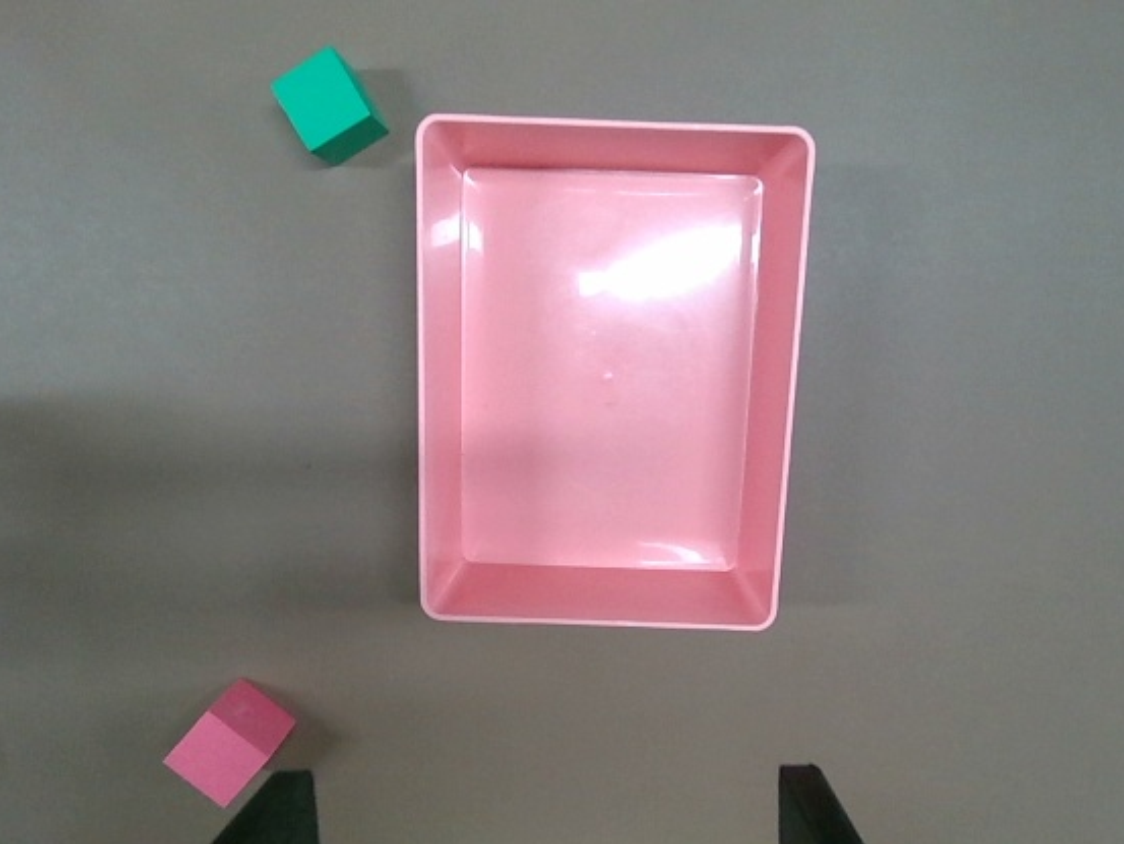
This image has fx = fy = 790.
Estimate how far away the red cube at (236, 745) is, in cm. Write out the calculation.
Actual span ≈ 6.1 cm
Opposite edges: (202, 717), (262, 768)
Span in pixels = sqrt((262 - 202)^2 + (768 - 717)^2) = 79 px
Distance = focal length * actual span / span in pixels = 790 * 6.1 / 79 = 61.0 cm
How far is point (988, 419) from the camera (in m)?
0.60
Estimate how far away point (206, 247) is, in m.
0.58
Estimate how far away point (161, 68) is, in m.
0.55
